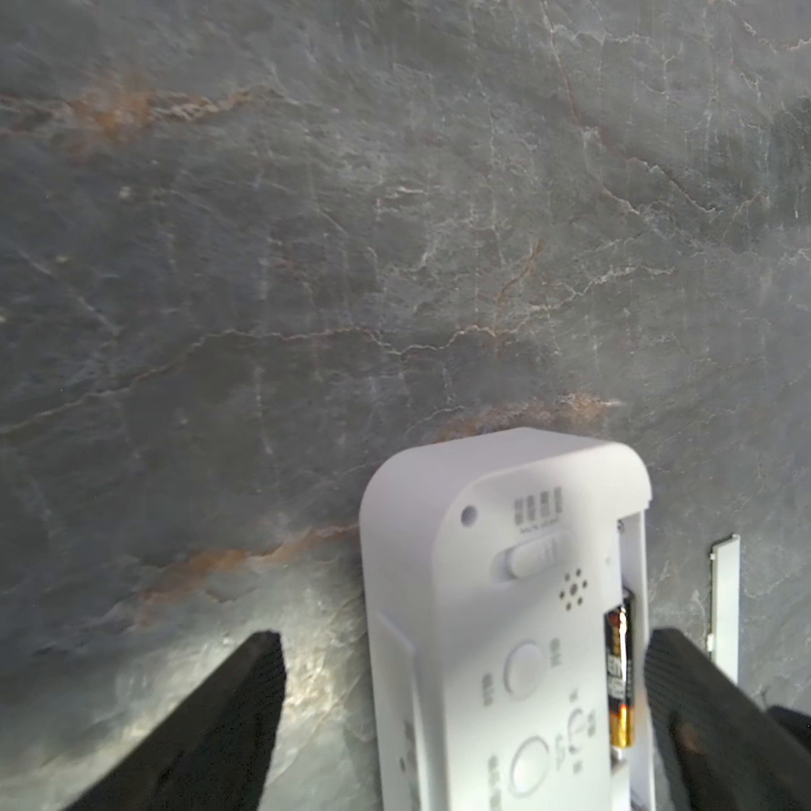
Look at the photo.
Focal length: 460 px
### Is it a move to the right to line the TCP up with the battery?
yep

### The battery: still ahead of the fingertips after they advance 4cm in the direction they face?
nope

